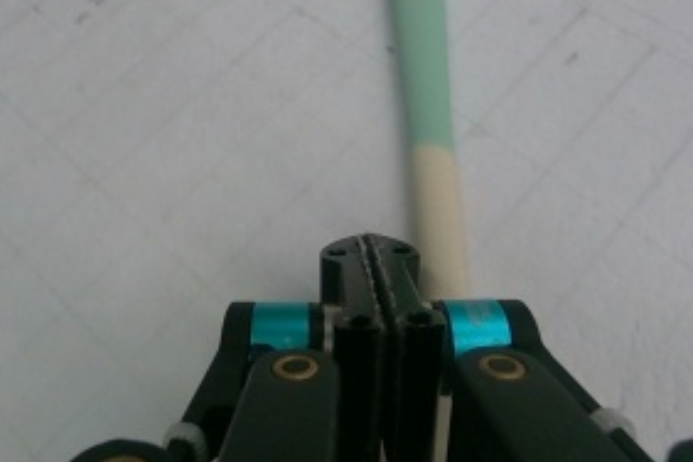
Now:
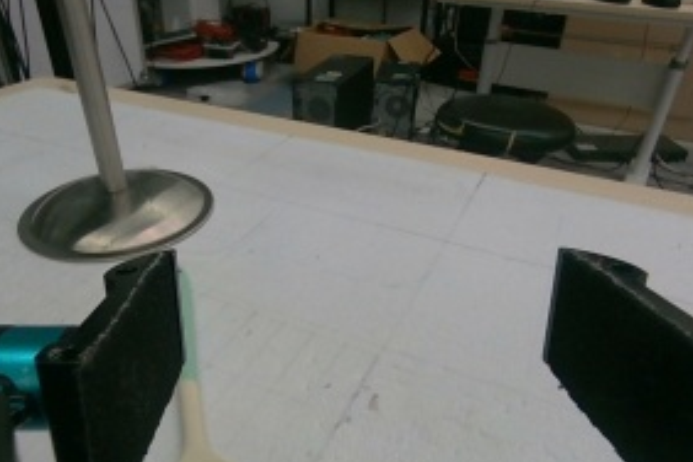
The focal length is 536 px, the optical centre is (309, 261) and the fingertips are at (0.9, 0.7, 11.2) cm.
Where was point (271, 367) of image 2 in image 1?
[630, 158]
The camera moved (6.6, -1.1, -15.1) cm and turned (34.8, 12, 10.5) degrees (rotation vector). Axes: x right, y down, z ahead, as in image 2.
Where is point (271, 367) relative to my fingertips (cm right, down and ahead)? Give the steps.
Same point in image 1: (630, 158)
Lens distortion: small
With the camera's turn undone = (630, 158) rotated by (-34.8, -12, -10.5) degrees = (508, 445)
Shift in x = 508 - 271 = 237 px
Pixels from centre = 508 - 309 = 199 px
Depth = (focal length × move right - pixels from centre × move ahead) / shift = (536 × 6.6 - 199 × (-15.1)) / 237 = (3537.6 - (-3004.9)) / 237 = 6542.5 / 237 = 27.6 cm
Right of the camera = (x - centre x) × depth / focal length = (271 - 309) × 27.6 / 536 = -2.0 cm
Down from the camera = (y - centre y) × depth / focal length = (367 - 261) × 27.6 / 536 = 5.5 cm
From the fingertips = (right, down, depth) - fingertips = (-2.0, 5.5, 27.6) - (0.9, 0.7, 11.2) = (-2.9, 4.8, 16.4) cm
Between the fingers? no
